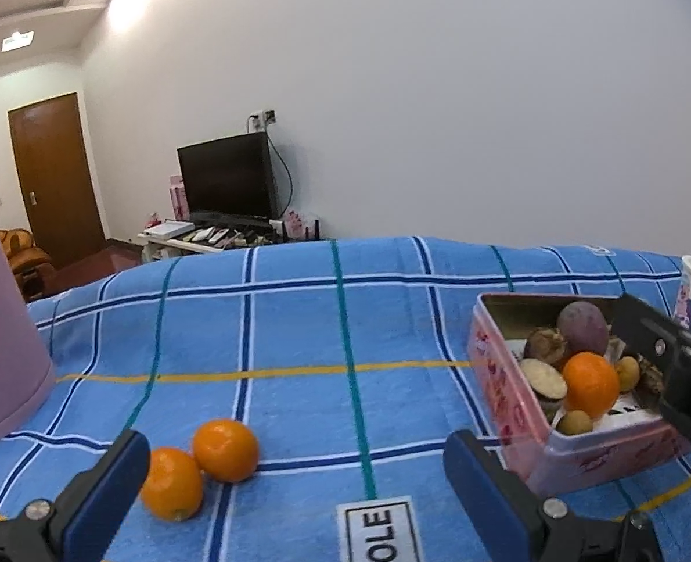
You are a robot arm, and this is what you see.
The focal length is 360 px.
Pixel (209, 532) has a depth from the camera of 132 mm.
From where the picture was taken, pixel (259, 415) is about 214 mm away.
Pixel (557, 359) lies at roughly 221 mm from the camera.
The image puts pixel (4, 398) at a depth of 174 mm.
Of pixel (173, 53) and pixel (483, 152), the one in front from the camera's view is pixel (483, 152).
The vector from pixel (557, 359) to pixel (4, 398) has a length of 433 mm.
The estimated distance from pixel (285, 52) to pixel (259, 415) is 1730 mm.
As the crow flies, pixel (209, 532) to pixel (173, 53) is 2659 mm.
